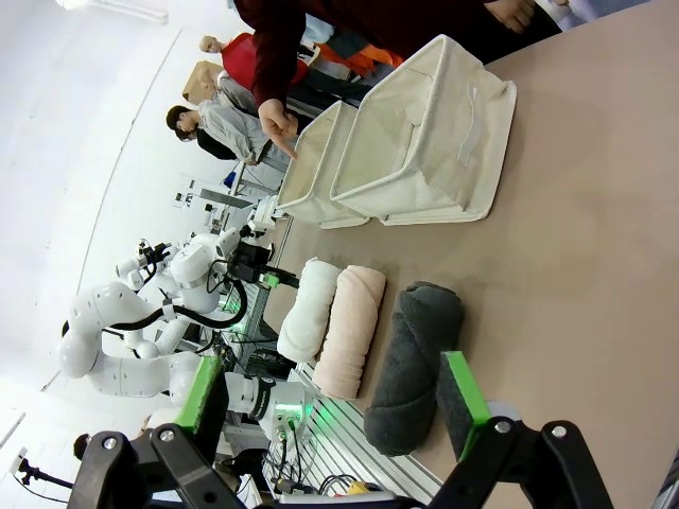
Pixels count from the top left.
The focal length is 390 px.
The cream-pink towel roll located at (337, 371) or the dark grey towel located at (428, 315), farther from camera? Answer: It's the cream-pink towel roll.
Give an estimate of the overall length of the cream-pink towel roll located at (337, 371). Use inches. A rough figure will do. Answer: around 8 inches
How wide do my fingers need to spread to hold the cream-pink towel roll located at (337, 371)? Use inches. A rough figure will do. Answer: roughly 3 inches
